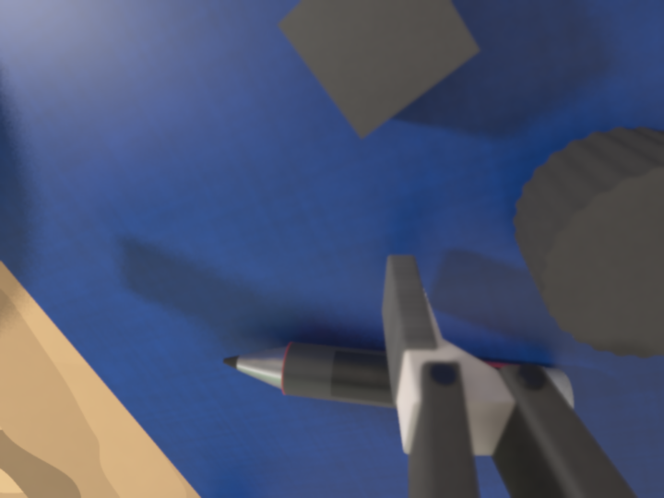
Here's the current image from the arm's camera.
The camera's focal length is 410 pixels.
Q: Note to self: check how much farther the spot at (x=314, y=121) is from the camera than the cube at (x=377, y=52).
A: 3.1 cm
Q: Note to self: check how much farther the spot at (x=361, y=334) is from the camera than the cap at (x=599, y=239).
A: 5.4 cm
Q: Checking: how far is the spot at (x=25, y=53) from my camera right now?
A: 10.5 cm
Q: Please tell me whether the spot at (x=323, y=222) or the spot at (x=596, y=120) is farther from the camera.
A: the spot at (x=323, y=222)
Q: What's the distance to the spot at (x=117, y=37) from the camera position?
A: 9.9 cm
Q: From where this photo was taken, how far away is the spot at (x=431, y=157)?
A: 9.9 cm
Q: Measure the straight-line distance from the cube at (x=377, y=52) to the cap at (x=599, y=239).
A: 5.2 cm
